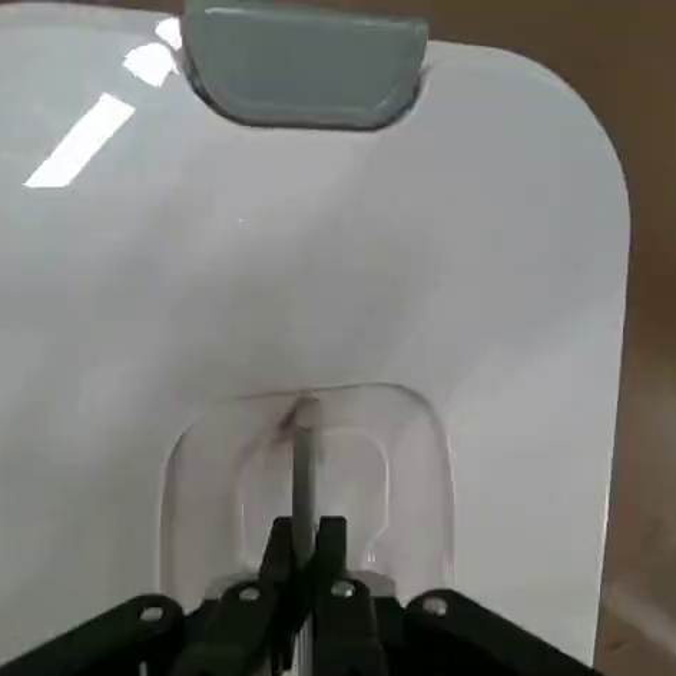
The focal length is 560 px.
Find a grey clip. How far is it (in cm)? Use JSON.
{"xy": [277, 65], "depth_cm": 13.5}
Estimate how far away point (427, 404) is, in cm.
17.5
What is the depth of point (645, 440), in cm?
54.5
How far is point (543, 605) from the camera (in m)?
0.202
